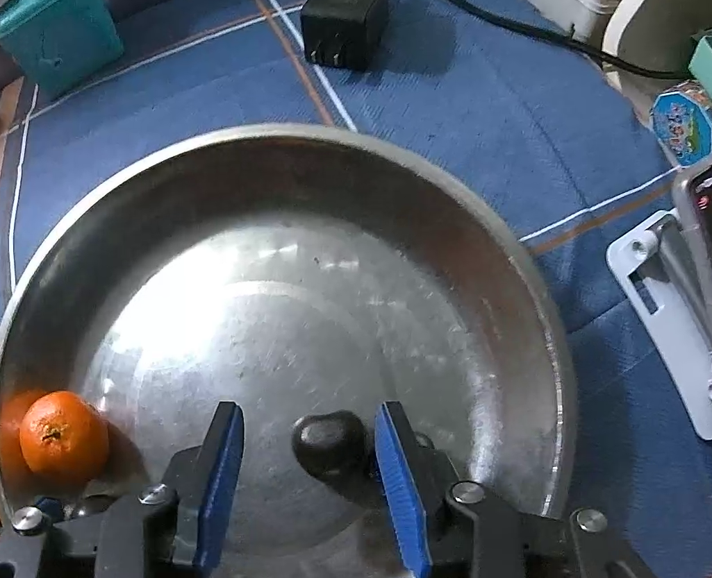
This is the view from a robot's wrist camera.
Relative to the camera, pixel x=585, y=515 sits at a depth of 6.9cm.
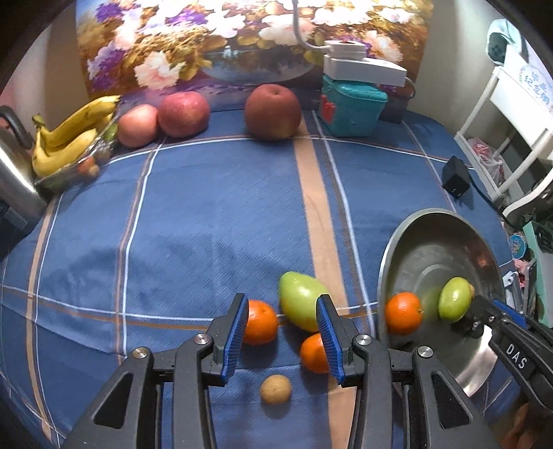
Relative to the camera, the little brown fruit located at x=275, y=389 sits at a depth of 13.2cm.
